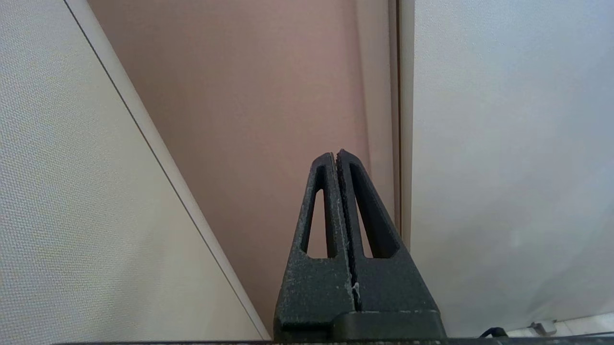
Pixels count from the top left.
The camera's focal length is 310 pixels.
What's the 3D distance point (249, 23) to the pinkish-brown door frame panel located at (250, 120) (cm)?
approx 12.5 centimetres
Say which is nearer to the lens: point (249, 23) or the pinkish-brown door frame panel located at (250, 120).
point (249, 23)
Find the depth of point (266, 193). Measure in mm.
I'd say 511 millimetres.
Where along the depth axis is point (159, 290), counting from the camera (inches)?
It's roughly 11.1 inches from the lens.
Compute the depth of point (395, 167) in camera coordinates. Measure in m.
I'd say 0.449 metres.
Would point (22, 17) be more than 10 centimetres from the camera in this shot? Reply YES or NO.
YES
